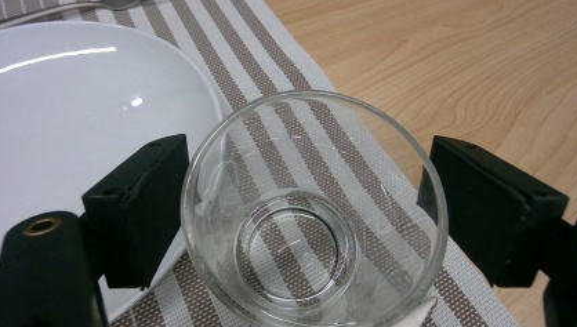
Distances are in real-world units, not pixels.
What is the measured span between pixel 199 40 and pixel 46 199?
14.7 cm

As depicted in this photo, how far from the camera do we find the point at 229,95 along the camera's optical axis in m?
0.206

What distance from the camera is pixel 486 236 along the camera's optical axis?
0.077m

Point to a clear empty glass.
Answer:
[315, 225]

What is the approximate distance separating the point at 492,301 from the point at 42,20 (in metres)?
0.348

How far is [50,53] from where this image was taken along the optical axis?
0.657 feet

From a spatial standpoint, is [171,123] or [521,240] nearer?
[521,240]

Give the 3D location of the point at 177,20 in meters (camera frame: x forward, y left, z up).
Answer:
(0.240, 0.089, 0.115)

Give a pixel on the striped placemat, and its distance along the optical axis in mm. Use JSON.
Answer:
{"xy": [287, 73], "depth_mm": 219}

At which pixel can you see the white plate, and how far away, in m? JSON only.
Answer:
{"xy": [80, 86], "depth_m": 0.196}

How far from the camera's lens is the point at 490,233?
76mm

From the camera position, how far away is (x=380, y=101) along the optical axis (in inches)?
8.39

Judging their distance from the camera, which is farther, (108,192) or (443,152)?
(443,152)

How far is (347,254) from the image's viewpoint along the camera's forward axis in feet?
0.496

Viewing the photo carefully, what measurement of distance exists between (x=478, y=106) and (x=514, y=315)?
138 mm

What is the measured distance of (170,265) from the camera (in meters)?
0.135

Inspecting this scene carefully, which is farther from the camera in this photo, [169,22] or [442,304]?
[169,22]

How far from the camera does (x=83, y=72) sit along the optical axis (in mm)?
201

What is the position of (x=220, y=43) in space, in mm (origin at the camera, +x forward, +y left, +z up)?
(230, 53, 92)

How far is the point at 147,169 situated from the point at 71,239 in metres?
0.022
